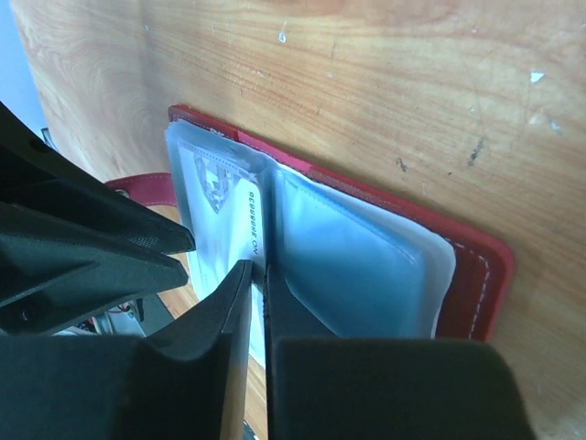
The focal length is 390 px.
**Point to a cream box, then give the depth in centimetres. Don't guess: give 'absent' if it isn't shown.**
absent

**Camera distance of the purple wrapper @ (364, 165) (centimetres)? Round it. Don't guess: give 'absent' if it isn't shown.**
absent

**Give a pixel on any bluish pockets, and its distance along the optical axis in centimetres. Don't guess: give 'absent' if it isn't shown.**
(345, 266), 11 cm

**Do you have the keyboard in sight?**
No.

